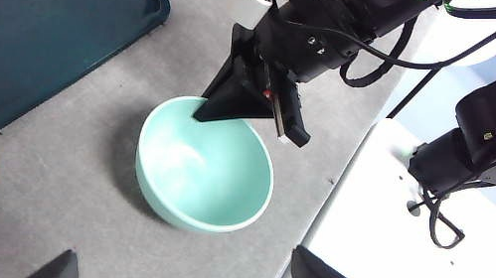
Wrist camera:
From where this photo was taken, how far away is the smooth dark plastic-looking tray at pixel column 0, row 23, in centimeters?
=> 40.4
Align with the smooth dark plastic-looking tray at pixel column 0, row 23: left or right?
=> left
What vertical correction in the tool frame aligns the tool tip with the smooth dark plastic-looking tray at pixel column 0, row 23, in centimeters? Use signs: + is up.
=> 3.8
